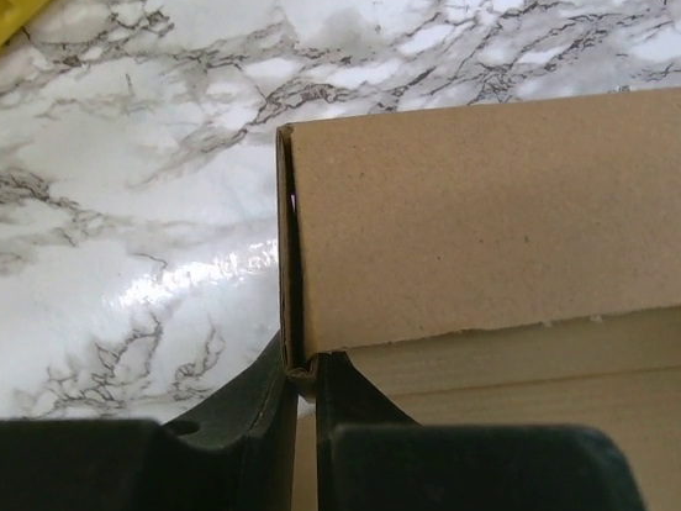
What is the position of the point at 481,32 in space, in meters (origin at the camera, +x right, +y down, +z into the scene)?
(0.060, -0.094, 0.209)

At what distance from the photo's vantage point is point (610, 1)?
209 millimetres

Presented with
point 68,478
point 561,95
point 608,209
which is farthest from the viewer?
point 561,95

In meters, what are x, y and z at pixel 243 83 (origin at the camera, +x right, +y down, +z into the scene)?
(-0.042, -0.074, 0.210)

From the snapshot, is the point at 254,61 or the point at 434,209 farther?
the point at 254,61

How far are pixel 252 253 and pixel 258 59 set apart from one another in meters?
0.083

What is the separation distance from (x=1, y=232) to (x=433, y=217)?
0.206 m

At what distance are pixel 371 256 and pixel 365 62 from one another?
0.147 m

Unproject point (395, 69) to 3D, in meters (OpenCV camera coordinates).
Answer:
(0.023, -0.079, 0.209)

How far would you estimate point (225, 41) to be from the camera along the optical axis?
21.1 cm

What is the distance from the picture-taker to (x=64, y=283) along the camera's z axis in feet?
0.681

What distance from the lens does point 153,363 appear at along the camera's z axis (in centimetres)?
20.5

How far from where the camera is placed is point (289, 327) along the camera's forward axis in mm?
102

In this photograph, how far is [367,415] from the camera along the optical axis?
0.265 ft

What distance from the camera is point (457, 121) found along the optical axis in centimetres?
9.5

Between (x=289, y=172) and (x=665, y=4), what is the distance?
0.669ft

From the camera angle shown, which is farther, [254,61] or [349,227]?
[254,61]

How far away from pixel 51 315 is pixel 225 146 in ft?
0.350

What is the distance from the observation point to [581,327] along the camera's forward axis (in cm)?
18.8

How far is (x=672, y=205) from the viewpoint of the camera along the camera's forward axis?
0.090 m

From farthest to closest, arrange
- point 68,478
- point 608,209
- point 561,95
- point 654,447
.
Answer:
point 561,95 > point 654,447 > point 608,209 > point 68,478

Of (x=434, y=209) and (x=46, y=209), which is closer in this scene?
(x=434, y=209)

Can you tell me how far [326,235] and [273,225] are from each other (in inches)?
4.75
